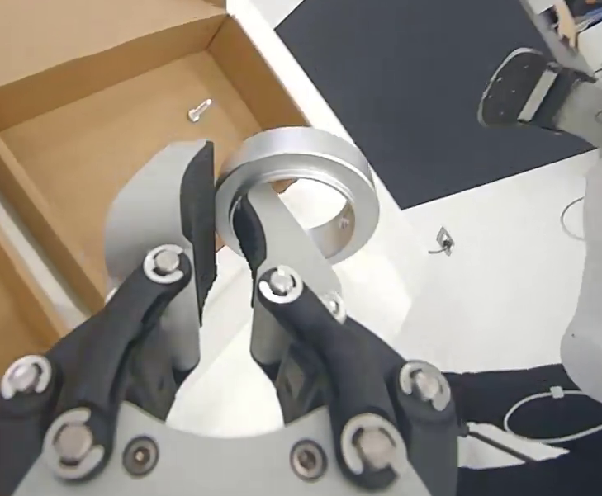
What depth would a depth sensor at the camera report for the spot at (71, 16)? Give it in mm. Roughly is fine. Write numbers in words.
three hundred thirty millimetres

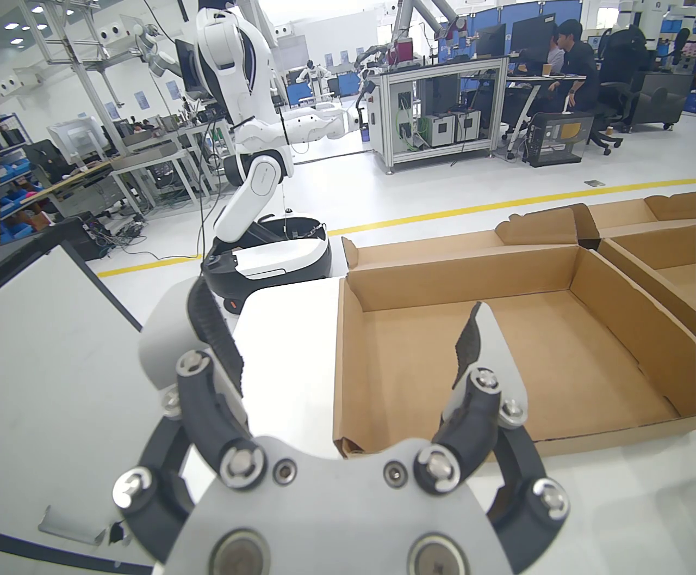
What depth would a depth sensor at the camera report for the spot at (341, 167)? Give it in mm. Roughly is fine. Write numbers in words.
three thousand two hundred seventy-eight millimetres

